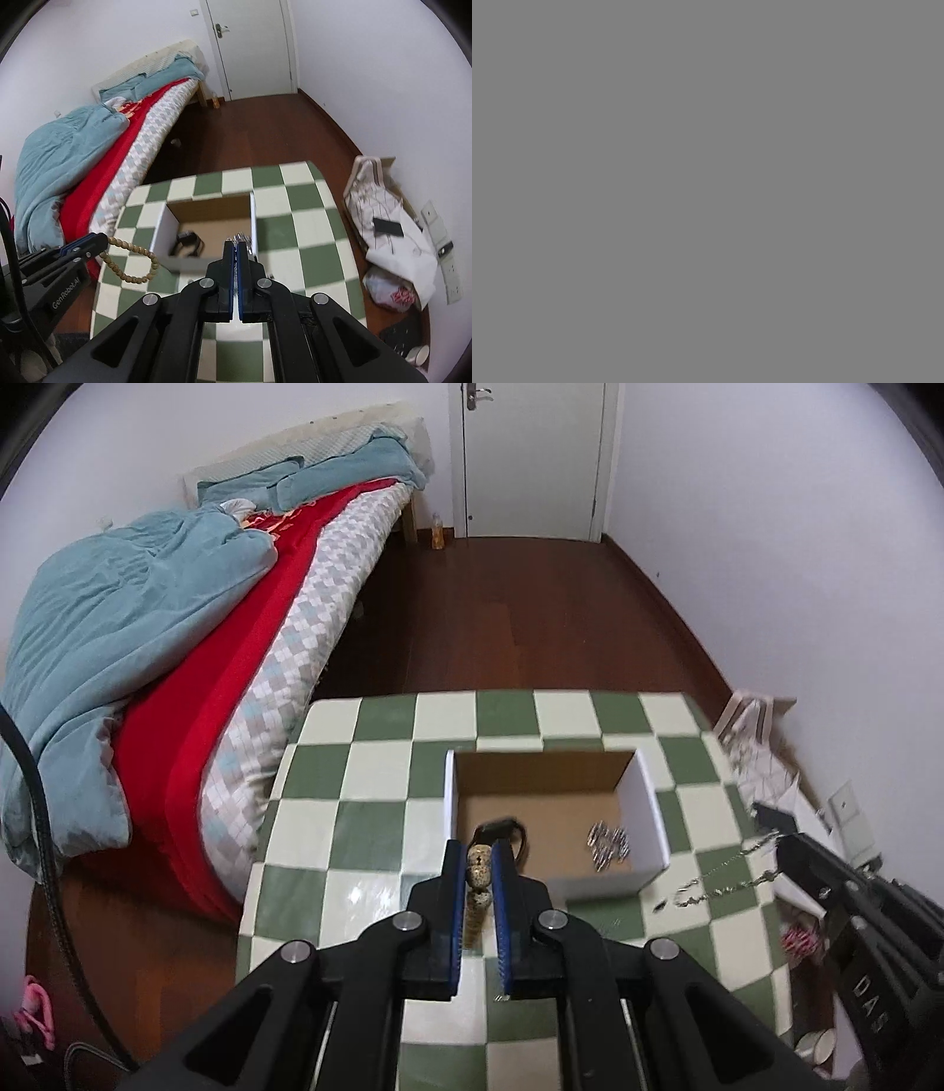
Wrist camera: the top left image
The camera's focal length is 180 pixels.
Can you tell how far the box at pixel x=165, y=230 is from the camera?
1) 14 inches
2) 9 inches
1) 14 inches
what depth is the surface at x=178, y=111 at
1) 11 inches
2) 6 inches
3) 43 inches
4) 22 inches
3) 43 inches
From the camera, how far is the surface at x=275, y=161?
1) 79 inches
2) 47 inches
2) 47 inches
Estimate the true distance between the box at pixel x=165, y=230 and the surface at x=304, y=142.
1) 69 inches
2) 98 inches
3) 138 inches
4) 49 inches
4) 49 inches
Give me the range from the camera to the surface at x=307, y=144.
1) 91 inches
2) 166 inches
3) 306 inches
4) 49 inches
4) 49 inches
